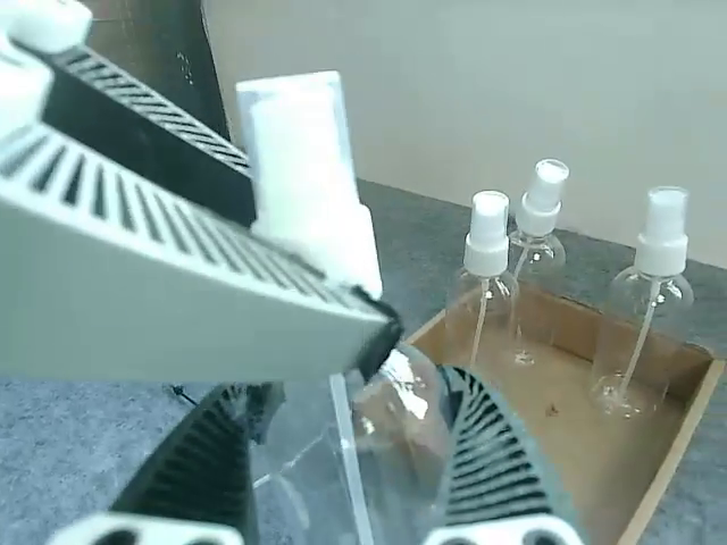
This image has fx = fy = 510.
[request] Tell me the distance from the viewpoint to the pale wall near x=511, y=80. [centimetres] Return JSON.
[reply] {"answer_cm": 47.1}
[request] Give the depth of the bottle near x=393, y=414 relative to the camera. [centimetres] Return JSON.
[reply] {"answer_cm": 10.7}
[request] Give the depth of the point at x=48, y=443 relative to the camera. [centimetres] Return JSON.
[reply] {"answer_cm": 32.6}
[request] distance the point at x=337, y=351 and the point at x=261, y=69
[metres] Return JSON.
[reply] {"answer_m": 0.664}
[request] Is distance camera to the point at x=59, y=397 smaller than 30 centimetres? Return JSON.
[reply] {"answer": false}
